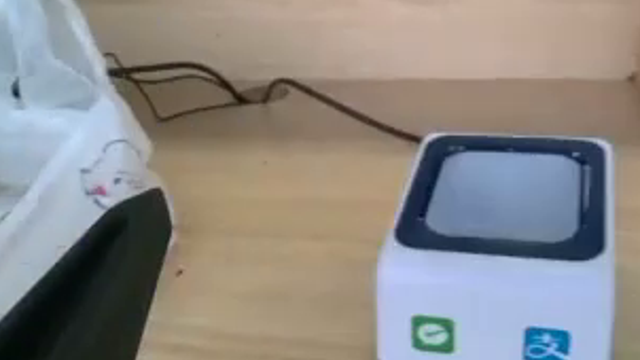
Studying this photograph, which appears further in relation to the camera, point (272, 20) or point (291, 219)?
point (272, 20)

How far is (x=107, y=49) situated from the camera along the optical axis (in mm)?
719

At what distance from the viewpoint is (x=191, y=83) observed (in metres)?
0.673

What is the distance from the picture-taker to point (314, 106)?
23.72 inches

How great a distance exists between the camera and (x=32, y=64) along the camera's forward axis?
0.485 m

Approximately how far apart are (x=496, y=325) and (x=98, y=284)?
19.1 cm

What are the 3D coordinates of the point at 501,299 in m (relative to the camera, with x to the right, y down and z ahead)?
(0.069, 0.045, 0.253)

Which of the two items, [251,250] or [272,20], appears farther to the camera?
[272,20]

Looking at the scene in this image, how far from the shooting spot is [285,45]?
2.166 feet

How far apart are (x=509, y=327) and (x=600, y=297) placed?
0.117 ft

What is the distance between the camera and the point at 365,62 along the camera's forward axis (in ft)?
2.107

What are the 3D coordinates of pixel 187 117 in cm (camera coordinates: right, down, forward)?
(-11.2, -5.2, 61.9)

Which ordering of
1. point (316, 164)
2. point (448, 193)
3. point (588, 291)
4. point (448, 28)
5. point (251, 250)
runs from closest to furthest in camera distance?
point (588, 291) → point (448, 193) → point (251, 250) → point (316, 164) → point (448, 28)

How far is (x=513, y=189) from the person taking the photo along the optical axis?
12.02 inches

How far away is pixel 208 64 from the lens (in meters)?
0.693

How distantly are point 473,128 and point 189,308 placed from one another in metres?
0.264

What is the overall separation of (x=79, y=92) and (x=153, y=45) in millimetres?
247

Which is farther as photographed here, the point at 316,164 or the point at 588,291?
the point at 316,164

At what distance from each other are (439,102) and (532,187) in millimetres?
281

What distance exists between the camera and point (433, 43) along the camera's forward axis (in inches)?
24.14

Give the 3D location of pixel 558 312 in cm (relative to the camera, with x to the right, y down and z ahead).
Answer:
(8.8, 4.9, 24.6)

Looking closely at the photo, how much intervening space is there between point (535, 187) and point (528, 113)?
245mm

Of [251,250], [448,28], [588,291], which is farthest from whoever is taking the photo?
[448,28]
